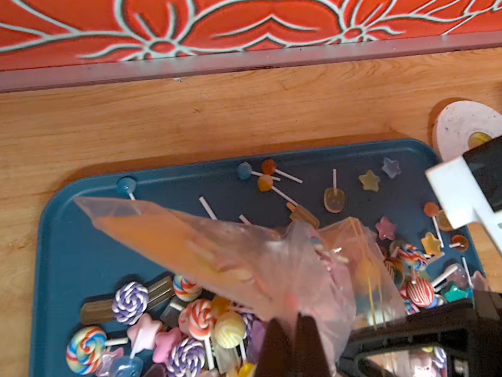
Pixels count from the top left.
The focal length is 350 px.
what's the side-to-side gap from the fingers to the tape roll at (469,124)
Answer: 0.219 metres right
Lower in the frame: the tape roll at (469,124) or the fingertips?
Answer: the fingertips
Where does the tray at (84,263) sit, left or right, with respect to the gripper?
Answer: left
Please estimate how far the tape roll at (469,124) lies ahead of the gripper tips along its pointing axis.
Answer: 0.318 metres
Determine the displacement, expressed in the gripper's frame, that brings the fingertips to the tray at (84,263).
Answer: 0.158 metres left / 0.118 metres down / 0.141 metres forward
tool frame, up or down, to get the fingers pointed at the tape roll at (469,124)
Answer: down
